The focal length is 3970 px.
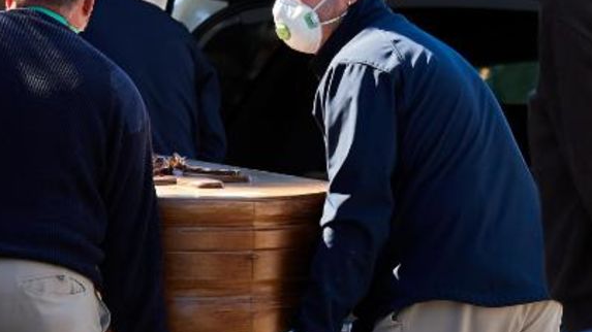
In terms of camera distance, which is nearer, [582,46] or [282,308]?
[582,46]

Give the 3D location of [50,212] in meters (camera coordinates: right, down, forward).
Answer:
(-0.50, 0.10, 8.14)

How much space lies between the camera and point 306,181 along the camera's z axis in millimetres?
9239

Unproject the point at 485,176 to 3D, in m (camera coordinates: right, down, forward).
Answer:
(0.41, 0.02, 8.69)

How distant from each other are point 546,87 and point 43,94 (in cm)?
129

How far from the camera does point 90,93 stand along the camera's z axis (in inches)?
325

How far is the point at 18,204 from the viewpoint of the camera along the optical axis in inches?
320

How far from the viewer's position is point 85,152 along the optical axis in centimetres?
820

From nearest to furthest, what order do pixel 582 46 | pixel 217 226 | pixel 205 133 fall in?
pixel 582 46 < pixel 217 226 < pixel 205 133

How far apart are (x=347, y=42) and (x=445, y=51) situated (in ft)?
0.73

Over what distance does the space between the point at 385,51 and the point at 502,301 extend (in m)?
0.60

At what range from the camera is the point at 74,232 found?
8.19 metres

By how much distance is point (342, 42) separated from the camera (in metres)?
8.95

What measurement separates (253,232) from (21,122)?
0.61 meters

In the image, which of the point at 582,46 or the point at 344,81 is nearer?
the point at 582,46

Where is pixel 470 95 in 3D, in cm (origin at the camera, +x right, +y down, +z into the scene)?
(38, -16, 875)

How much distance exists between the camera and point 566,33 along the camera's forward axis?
7.20 metres

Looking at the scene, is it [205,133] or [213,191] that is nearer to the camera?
[213,191]

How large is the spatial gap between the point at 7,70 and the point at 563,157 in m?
1.40

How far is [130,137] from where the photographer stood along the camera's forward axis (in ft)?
27.2

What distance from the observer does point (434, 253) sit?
8600 millimetres

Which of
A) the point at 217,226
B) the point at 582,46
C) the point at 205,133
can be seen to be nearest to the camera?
the point at 582,46

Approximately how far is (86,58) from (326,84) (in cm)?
66
